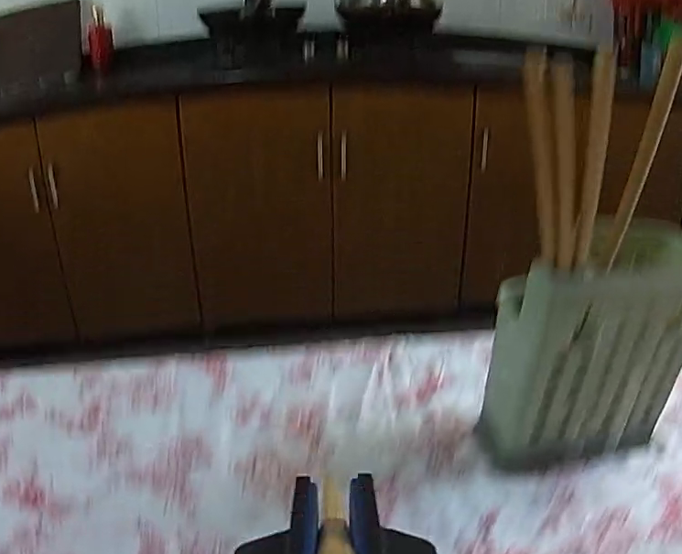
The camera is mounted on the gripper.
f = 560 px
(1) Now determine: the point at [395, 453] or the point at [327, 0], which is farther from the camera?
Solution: The point at [327, 0]
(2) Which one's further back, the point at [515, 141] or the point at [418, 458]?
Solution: The point at [515, 141]
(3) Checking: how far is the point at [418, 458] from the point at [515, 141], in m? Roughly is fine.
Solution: 1.30 m
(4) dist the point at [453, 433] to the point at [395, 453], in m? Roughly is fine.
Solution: 0.04 m
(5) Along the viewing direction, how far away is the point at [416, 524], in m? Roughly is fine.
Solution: 0.29 m
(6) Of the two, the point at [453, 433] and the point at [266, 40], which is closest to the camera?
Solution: The point at [453, 433]
